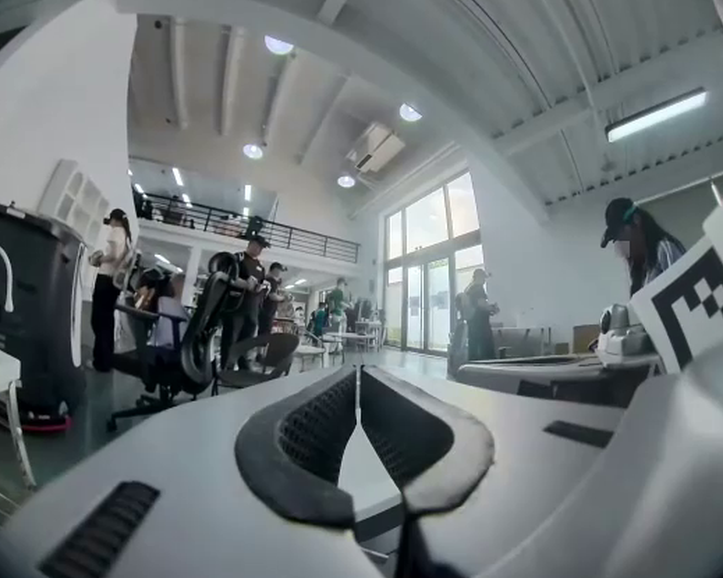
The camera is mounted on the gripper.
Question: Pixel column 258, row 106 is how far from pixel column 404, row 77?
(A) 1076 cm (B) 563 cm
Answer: (B)

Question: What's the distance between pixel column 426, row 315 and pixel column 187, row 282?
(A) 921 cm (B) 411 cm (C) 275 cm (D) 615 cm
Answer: (D)

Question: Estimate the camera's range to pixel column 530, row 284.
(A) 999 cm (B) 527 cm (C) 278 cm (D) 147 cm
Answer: (C)

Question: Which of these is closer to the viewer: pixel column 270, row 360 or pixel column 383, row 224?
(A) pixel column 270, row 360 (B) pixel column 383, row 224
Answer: (A)

